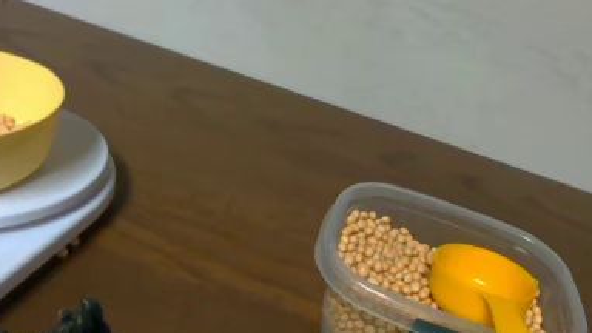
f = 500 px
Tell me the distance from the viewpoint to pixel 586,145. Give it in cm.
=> 59.0 centimetres
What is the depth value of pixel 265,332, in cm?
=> 30.6 centimetres
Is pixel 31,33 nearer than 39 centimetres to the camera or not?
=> no
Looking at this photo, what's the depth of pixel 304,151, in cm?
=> 50.5 centimetres
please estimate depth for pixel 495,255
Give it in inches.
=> 12.1 inches
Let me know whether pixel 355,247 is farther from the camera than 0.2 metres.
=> yes
